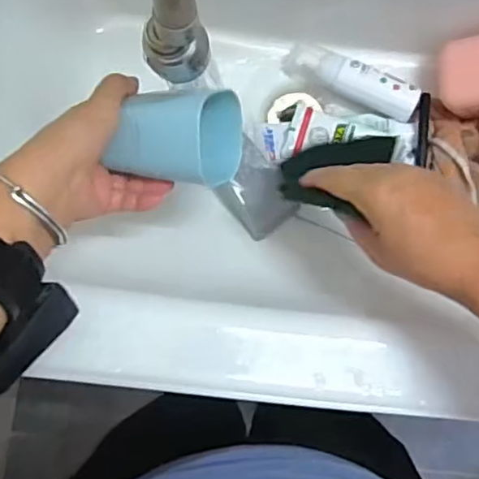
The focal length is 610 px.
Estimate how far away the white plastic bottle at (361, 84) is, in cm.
59.0
